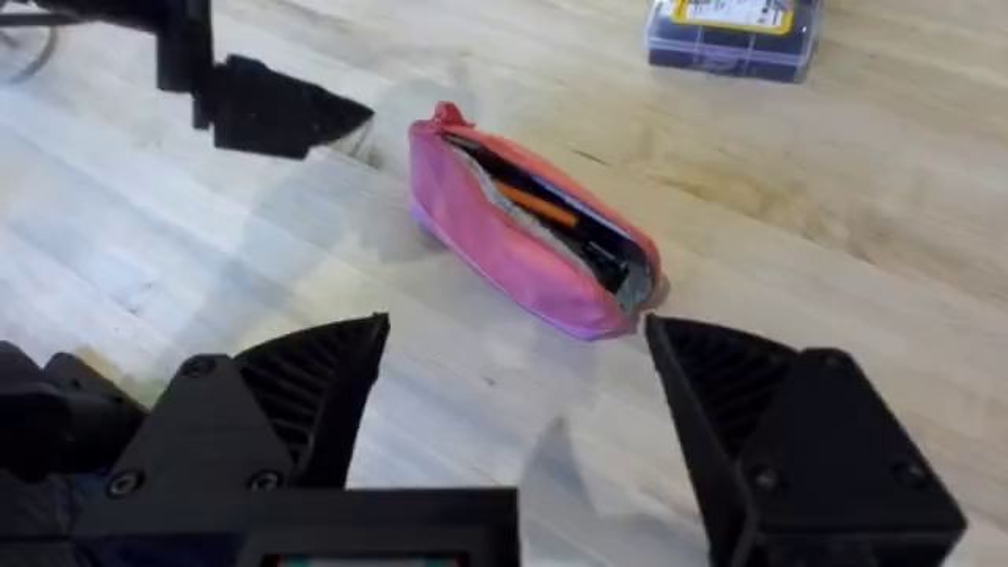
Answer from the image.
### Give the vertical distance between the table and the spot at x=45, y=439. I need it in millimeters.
Its height is 92 millimetres.

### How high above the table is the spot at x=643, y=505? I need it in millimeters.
Its height is 0 millimetres.

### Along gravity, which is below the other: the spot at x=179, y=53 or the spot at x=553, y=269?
It's the spot at x=553, y=269.

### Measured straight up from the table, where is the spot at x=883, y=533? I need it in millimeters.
Its height is 355 millimetres.

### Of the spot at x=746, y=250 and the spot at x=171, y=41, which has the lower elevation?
It's the spot at x=746, y=250.

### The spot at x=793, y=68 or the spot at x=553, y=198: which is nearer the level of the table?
It's the spot at x=793, y=68.

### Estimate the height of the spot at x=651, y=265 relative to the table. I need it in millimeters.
It's 67 millimetres up.

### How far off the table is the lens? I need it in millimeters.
It's 448 millimetres up.

